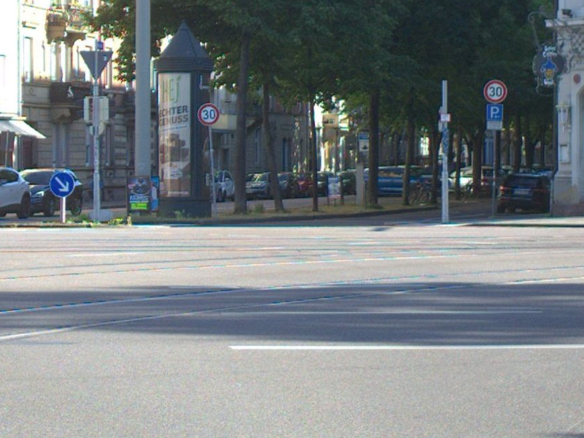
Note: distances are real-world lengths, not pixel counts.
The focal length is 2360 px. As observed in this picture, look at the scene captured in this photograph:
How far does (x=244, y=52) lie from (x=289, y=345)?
57.9 meters

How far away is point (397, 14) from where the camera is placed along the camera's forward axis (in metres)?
76.6

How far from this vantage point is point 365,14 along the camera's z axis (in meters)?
69.1

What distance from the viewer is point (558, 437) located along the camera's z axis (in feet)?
40.5

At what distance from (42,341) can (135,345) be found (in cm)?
72

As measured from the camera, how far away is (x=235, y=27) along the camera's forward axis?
7032cm

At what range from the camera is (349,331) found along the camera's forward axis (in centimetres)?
1867

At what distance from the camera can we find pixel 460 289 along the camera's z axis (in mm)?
23686

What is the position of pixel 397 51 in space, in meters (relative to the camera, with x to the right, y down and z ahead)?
(3.35, -5.28, 75.02)

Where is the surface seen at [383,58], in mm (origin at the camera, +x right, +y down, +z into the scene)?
(2908, -5051, 75079)

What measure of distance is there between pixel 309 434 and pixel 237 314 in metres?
8.22

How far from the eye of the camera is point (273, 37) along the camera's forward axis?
70.6m

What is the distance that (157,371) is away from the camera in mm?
15269

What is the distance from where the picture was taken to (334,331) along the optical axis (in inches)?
729

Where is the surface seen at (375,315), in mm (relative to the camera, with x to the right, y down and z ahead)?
(703, 812, 20097)
